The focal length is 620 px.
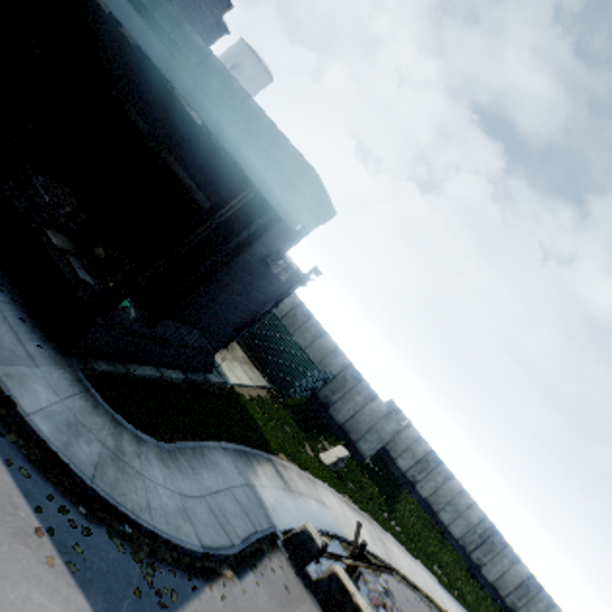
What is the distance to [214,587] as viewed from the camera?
1277 centimetres

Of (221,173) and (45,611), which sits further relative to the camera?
(221,173)

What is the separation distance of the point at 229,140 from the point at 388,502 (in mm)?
27946

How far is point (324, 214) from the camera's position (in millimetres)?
20120

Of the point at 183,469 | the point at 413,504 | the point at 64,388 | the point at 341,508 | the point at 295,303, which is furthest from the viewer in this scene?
the point at 413,504

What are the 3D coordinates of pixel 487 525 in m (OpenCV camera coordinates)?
(13.43, 16.00, 45.68)

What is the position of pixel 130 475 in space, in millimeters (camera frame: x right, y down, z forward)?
(-3413, 3290, 12634)

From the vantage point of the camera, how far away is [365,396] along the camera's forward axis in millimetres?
36561

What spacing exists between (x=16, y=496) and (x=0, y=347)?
3288 millimetres

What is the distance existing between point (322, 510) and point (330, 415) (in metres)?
14.0

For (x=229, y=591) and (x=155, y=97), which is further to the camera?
(x=155, y=97)

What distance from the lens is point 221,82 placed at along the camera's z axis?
18187mm

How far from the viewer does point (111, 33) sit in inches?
754

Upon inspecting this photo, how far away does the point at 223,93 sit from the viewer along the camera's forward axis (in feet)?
59.5

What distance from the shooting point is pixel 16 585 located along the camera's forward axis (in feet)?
27.8

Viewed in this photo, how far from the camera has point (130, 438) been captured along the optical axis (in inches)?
542

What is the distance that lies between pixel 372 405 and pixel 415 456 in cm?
1311

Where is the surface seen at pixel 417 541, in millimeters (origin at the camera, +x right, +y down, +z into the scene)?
(6317, 13021, 34999)

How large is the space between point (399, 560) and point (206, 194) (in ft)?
62.3

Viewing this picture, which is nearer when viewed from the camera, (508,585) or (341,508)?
(341,508)

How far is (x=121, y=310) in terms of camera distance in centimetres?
1584

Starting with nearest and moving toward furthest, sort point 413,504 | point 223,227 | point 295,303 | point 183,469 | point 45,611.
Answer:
point 45,611 → point 183,469 → point 223,227 → point 295,303 → point 413,504

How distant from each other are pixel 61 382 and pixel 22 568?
4708 mm
